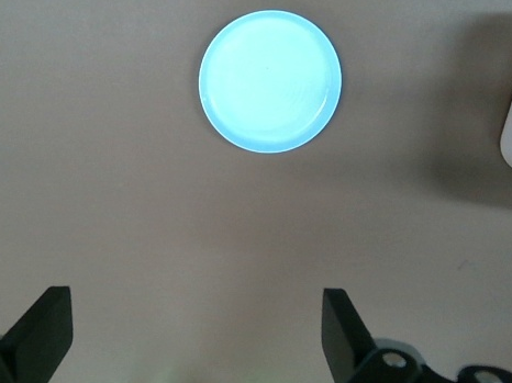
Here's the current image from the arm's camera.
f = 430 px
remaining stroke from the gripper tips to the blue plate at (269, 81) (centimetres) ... 42
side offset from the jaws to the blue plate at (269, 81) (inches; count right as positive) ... 3
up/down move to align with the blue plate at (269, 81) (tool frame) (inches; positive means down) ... -5
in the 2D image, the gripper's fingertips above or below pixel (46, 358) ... above
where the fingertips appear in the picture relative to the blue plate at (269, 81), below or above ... below
